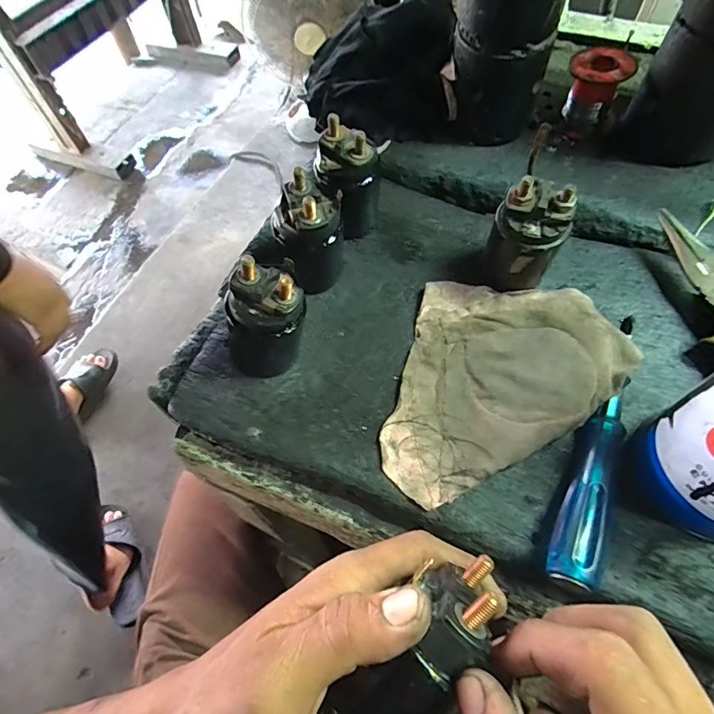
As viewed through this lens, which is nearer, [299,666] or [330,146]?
[299,666]

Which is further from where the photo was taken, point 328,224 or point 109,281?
point 109,281

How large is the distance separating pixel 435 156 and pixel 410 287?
0.144m

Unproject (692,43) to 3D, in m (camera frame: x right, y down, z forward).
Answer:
(0.249, -0.232, 0.330)

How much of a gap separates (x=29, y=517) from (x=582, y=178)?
90.9 centimetres

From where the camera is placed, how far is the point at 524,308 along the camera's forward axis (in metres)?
0.337

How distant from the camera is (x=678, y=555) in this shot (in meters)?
0.256

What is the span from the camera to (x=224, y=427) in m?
0.303

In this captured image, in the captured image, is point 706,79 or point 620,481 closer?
point 620,481

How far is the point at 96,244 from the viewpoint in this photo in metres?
2.032

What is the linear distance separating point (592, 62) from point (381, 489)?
40.0 cm

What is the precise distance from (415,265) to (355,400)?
12.9 centimetres

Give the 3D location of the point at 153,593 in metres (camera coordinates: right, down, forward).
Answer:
(-0.224, 0.260, 0.491)

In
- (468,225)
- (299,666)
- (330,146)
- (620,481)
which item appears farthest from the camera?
(468,225)

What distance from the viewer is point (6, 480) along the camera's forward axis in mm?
671

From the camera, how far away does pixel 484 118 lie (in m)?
0.386

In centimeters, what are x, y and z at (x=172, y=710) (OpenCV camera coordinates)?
(-7.8, 14.9, 18.8)

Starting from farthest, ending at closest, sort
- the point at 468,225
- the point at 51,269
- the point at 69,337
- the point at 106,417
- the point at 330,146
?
the point at 51,269
the point at 69,337
the point at 106,417
the point at 468,225
the point at 330,146

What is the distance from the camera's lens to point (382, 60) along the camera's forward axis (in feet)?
1.336

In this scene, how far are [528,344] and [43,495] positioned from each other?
0.785 meters

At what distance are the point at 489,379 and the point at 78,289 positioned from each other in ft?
6.744

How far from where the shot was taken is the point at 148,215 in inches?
85.25

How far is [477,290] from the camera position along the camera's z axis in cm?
34.9
